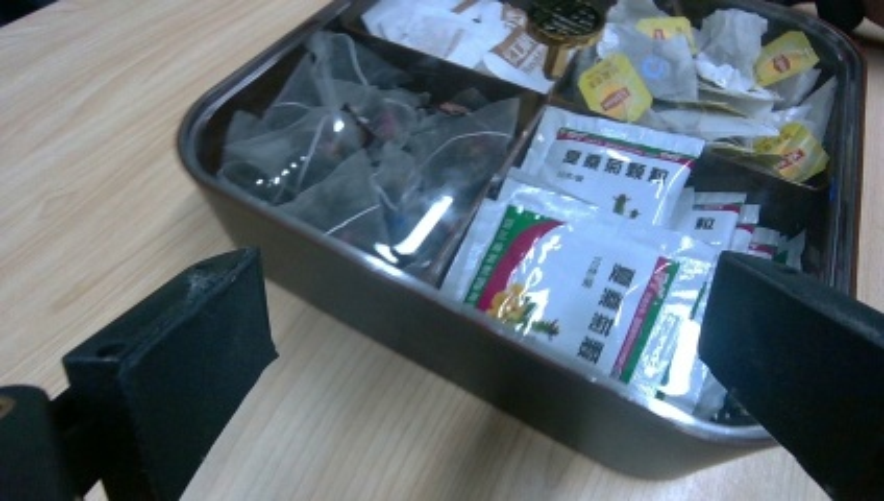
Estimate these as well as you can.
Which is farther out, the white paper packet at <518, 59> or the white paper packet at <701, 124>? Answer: The farther one is the white paper packet at <518, 59>.
